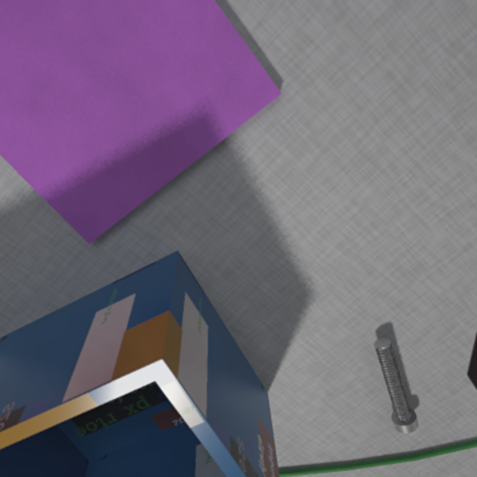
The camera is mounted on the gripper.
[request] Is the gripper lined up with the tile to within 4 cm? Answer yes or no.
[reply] No
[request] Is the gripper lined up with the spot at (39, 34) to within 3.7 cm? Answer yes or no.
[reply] No
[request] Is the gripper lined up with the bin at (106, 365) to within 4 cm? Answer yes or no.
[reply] No
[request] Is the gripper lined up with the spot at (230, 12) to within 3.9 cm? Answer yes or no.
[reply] No
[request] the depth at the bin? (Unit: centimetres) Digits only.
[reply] 17.3
